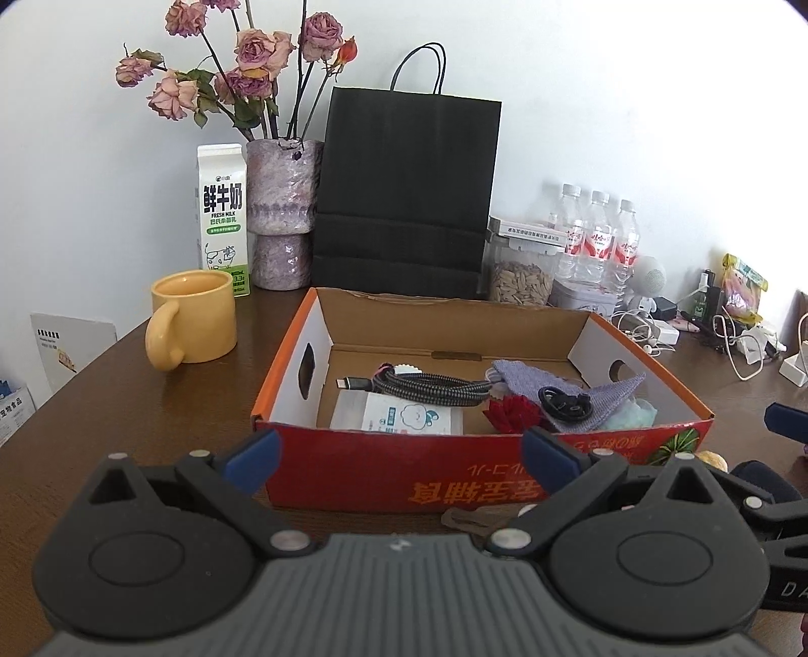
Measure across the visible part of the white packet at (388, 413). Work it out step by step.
Physical size ≈ 8.2 cm
Edges: (335, 409), (462, 419)
Size in pixels = √((462 − 335)² + (419 − 409)²) = 127 px
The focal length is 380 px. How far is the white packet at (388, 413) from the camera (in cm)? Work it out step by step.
Distance from the camera = focal length × physical size ÷ size in pixels = 380 × 8.2 ÷ 127 = 24.5 cm
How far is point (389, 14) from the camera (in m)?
0.48
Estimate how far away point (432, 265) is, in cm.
55.8
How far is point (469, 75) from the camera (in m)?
0.53
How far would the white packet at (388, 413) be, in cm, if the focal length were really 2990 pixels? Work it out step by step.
Distance from the camera = focal length × physical size ÷ size in pixels = 2990 × 8.2 ÷ 127 = 193.1 cm
